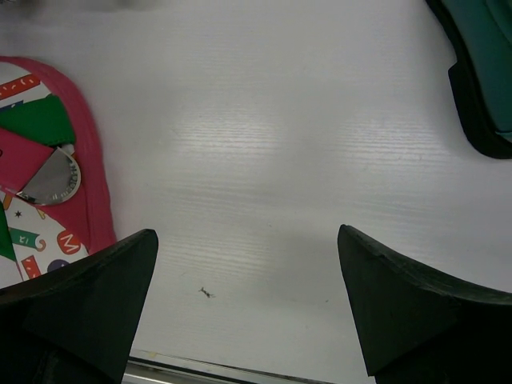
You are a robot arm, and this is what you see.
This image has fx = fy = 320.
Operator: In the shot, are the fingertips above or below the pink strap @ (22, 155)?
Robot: Below.
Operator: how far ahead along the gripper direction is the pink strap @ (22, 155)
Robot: 10.1cm.
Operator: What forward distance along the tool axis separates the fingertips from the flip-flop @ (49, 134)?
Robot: 12.9cm.
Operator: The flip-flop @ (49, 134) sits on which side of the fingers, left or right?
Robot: Left.
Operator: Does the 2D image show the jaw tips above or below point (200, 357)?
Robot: Above.
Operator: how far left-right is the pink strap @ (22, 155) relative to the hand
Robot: Left by 17.9cm.
